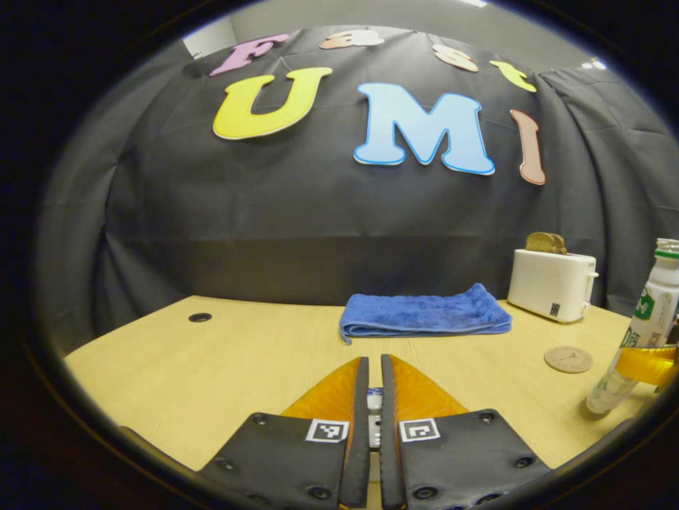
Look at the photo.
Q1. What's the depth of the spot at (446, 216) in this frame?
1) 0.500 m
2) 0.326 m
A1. 1

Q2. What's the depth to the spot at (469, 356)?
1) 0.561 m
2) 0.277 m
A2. 2

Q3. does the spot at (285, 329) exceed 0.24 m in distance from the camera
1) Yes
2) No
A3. 1

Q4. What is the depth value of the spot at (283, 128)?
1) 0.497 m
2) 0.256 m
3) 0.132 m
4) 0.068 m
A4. 1

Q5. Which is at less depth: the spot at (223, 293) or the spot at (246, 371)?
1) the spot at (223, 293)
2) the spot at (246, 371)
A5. 2

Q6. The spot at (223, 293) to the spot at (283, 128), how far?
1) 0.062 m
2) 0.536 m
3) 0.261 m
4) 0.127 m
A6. 2

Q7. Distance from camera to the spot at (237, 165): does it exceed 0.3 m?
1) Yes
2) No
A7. 1

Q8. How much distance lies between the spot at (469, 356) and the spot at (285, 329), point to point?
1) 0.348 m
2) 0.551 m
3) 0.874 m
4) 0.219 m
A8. 1

